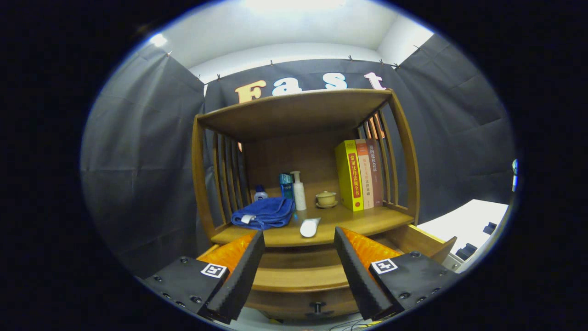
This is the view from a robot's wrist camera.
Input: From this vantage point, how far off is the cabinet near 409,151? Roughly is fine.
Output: 30cm
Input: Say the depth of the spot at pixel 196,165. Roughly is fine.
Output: 33cm
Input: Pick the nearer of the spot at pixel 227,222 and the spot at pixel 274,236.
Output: the spot at pixel 274,236
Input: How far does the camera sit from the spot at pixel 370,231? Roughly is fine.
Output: 30cm
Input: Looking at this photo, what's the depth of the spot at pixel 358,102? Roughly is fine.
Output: 39cm
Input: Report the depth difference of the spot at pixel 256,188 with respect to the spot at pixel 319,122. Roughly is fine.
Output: 12cm
